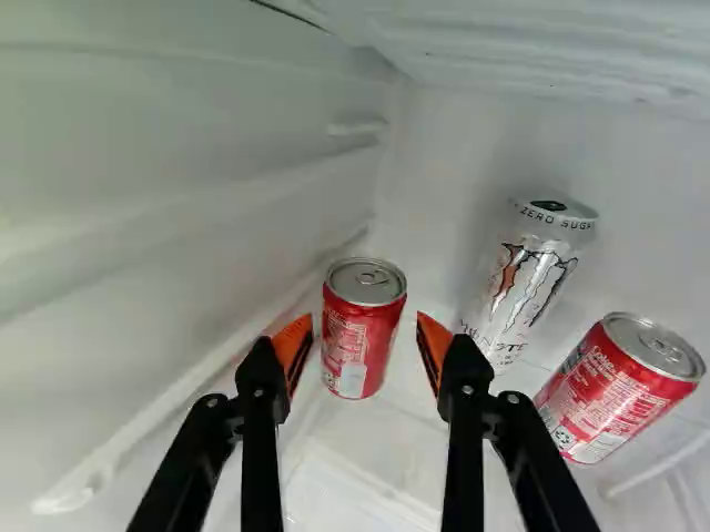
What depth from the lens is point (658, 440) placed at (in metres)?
0.263

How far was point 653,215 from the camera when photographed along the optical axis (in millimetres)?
192

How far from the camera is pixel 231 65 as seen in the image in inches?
3.84

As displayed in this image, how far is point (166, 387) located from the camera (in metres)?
0.117

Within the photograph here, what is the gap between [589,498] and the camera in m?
0.310

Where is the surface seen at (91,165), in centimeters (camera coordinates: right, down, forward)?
(-7.6, -3.1, 7.1)

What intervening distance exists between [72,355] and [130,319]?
1.8 centimetres

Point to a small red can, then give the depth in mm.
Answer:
(362,349), 136 mm

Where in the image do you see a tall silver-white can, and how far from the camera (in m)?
[528, 283], 0.182 m

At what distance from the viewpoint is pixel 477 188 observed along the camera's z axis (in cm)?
23.3

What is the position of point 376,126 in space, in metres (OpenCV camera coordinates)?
(0.009, -0.124, 0.220)

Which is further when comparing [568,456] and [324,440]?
[324,440]

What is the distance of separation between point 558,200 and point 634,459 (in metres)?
0.315

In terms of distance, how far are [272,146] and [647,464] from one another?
46.9cm

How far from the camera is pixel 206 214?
0.108 meters

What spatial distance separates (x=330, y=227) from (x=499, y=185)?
148 mm

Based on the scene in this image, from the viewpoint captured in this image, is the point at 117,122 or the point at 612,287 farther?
the point at 612,287

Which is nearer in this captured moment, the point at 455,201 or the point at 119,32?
the point at 119,32

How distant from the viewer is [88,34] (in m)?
0.061
